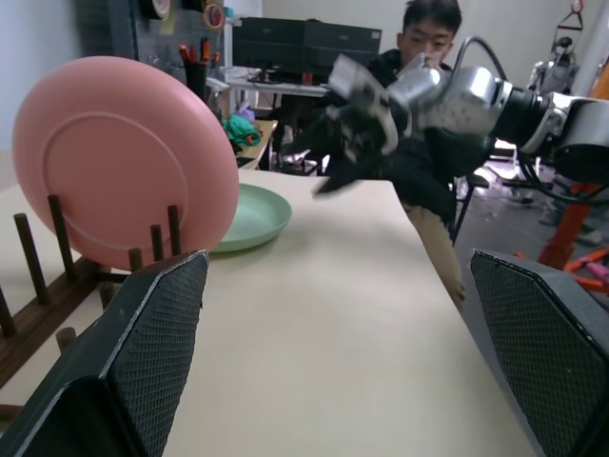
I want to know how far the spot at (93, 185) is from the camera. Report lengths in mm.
307
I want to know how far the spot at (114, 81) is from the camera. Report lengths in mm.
271
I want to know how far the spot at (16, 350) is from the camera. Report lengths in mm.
270
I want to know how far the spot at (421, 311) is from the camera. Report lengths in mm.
366
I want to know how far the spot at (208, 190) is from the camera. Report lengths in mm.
311
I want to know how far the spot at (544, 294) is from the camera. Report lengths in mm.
71
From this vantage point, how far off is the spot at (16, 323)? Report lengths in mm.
288
